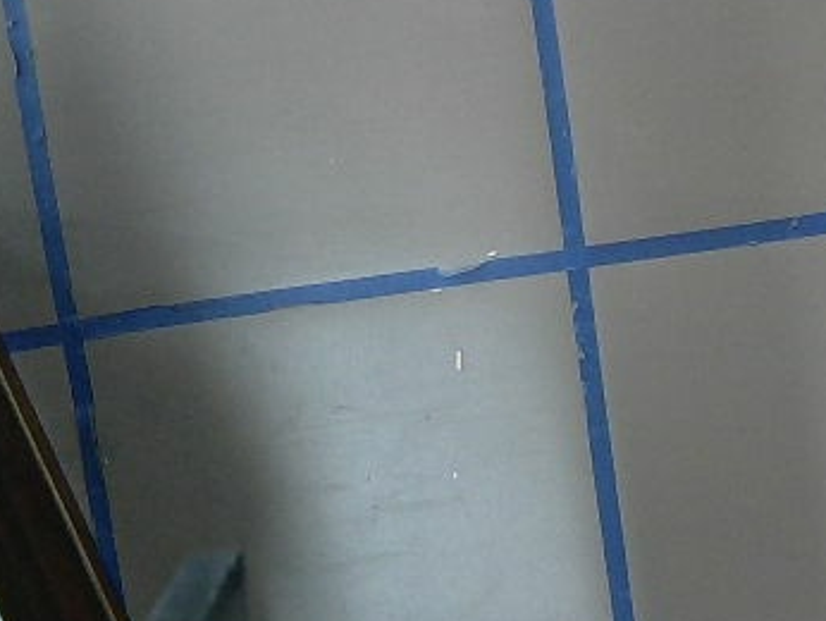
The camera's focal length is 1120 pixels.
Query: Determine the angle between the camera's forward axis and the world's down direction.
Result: about 8°
